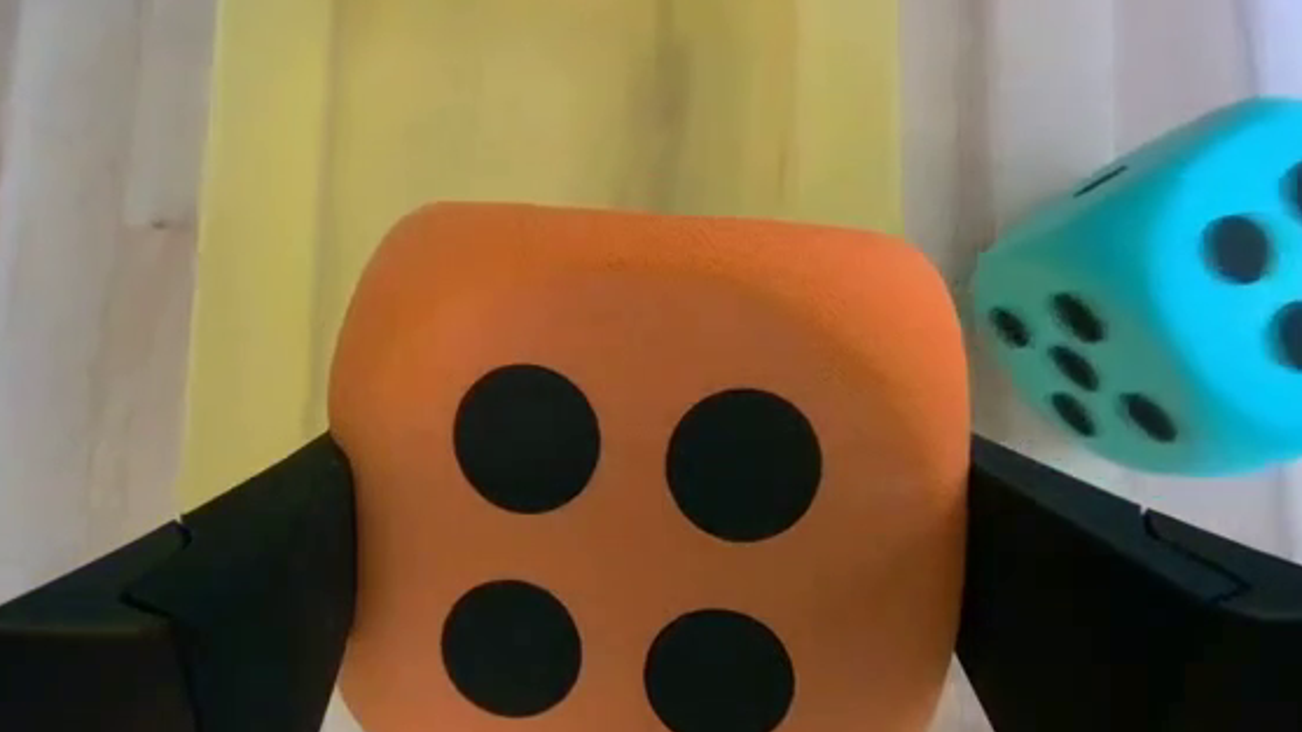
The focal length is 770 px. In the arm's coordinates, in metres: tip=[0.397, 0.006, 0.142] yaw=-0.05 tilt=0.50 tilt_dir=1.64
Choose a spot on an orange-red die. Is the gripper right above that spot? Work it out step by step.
Orange-red die: pixel (643, 548)
Spot straight below the gripper: (650, 466)
Offset right in the picture: about -0.002 m
Offset up in the picture: about -0.008 m
Picture right, in the arm's axes = (cos(yaw), sin(yaw)) = (cos(-0.05), sin(-0.05)) = (0.999, -0.050)
Picture up, in the arm's axes = (-sin(yaw), cos(yaw)) = (0.050, 0.999)
Move = offset right * picture right + offset up * picture up = -0.002 * (0.999, -0.050) + (-0.008) * (0.050, 0.999) = (-0.002, -0.008) m
Target = tip + move = (0.397, 0.006) + (-0.002, -0.008) = (0.395, -0.002) m
Length of the move = sqrt((-0.002)^2 + (-0.008)^2) = 0.008 m
Lined up (within 0.02 m)? 0.008 < 0.02, so yes
